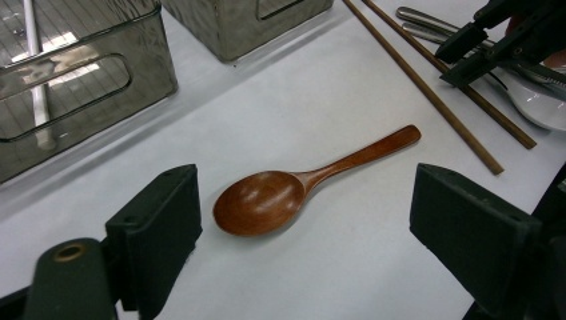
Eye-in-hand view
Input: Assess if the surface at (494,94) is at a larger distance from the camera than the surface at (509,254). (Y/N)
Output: Y
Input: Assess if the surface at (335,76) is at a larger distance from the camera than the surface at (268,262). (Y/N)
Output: Y
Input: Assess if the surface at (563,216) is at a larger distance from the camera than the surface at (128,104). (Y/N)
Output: Y
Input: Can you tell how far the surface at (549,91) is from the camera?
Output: Approx. 289 mm
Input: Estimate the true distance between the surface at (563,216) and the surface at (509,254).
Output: Approx. 331 mm
